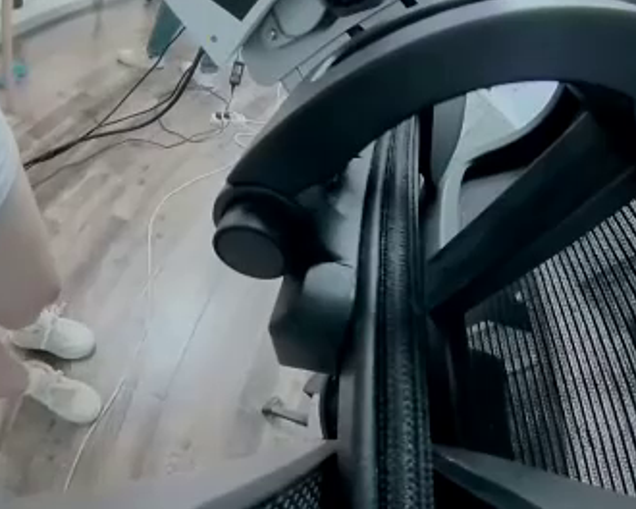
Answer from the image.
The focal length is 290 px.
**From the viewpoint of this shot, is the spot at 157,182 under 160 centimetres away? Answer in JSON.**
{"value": true}

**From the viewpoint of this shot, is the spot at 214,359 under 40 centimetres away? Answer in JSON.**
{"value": false}

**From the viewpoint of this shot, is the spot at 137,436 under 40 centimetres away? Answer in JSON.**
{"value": false}

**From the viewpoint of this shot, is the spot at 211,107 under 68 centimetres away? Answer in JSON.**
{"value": false}

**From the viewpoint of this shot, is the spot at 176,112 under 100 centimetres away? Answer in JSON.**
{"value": false}

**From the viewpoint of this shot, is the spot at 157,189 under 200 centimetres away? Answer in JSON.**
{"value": true}

